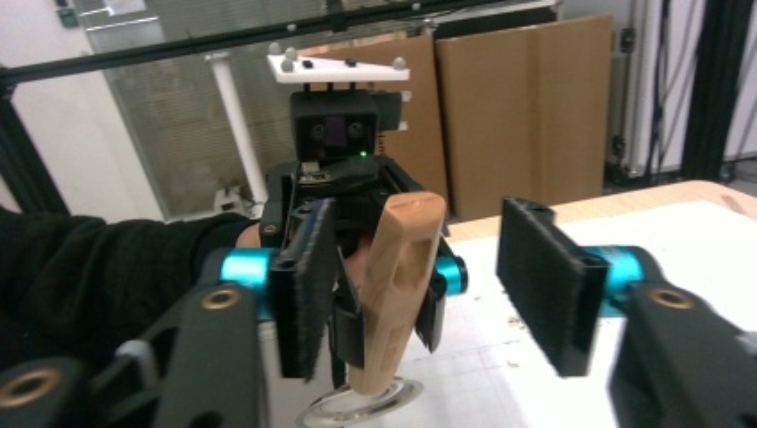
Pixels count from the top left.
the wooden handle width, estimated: 1.8 cm.
